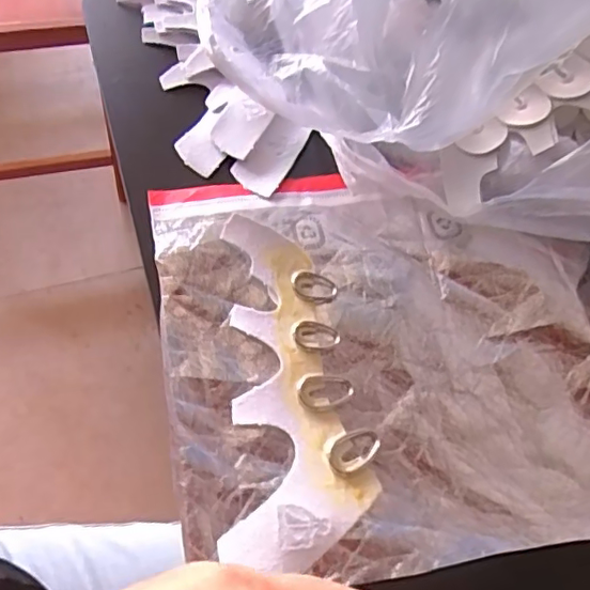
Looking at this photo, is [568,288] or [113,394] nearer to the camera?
[568,288]

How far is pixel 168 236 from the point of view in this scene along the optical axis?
0.385 m

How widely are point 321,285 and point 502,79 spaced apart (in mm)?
171

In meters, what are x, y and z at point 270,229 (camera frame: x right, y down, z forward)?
(-0.016, -0.044, 0.396)

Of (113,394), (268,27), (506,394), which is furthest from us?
(113,394)

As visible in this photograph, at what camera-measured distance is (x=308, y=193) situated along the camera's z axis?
423 millimetres

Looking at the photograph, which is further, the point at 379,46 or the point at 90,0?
the point at 90,0

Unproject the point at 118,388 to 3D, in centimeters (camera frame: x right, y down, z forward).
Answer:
(-31.2, 16.2, 105.7)

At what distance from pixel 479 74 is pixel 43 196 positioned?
3.565 feet

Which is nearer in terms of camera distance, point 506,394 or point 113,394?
point 506,394

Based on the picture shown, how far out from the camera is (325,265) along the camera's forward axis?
39.6 centimetres

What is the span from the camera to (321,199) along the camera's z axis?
16.70 inches

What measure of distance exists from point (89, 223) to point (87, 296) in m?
0.185

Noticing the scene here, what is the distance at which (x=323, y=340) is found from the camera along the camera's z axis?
37.2 cm

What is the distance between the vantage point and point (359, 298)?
0.389 metres

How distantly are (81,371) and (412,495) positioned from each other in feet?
2.814

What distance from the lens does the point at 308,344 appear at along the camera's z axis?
1.211 ft

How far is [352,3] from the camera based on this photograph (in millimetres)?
405

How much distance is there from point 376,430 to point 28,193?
1.106m

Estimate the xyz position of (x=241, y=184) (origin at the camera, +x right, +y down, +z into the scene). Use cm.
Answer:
(-3.9, -7.9, 41.9)

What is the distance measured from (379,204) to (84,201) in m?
0.976

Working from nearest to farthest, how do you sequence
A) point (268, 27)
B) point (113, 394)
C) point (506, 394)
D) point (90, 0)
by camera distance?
point (506, 394)
point (268, 27)
point (90, 0)
point (113, 394)

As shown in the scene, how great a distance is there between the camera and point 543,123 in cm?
40.1
